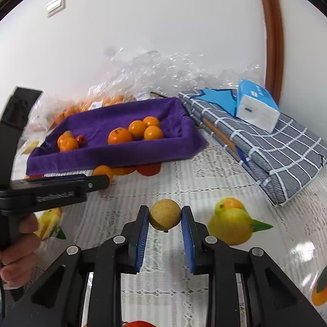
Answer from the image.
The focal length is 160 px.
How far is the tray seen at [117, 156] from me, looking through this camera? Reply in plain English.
The camera is 22.9 centimetres from the tray seen at [117, 156].
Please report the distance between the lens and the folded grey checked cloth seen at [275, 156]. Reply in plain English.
Estimated at 19.2 centimetres.
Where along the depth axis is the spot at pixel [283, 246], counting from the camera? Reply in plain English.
Roughly 11.1 centimetres from the viewpoint.
